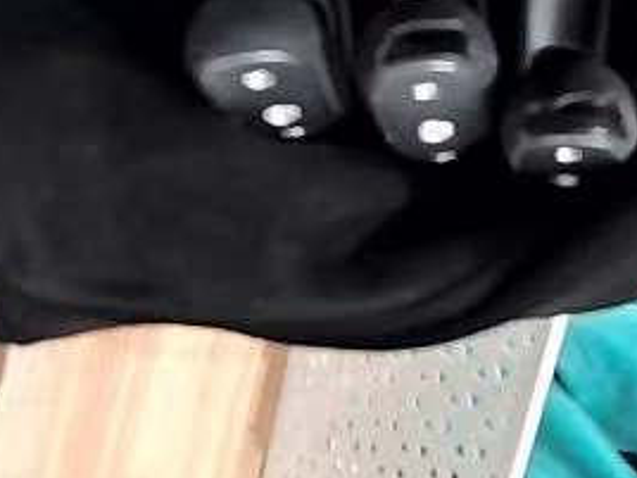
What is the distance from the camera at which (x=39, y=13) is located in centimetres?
8.7

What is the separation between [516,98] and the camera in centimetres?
7.7

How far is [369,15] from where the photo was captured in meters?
0.08

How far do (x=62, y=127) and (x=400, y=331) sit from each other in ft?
0.15

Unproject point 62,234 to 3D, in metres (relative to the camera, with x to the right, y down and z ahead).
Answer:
(-0.028, -0.001, 0.092)

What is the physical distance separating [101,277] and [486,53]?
0.05 metres

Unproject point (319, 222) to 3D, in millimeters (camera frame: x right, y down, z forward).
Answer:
(0, -2, 89)

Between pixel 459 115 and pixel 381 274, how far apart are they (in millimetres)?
23

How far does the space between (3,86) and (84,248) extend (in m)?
0.02

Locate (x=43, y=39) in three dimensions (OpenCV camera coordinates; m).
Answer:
(-0.029, -0.022, 0.086)

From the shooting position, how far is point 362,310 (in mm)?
92

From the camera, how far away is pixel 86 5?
0.09m

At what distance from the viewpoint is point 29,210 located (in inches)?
3.61

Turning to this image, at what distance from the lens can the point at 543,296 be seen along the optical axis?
0.281 ft

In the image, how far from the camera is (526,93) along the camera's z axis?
0.248 feet

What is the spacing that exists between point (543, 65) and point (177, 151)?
4.3 cm

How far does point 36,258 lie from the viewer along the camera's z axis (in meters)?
0.09
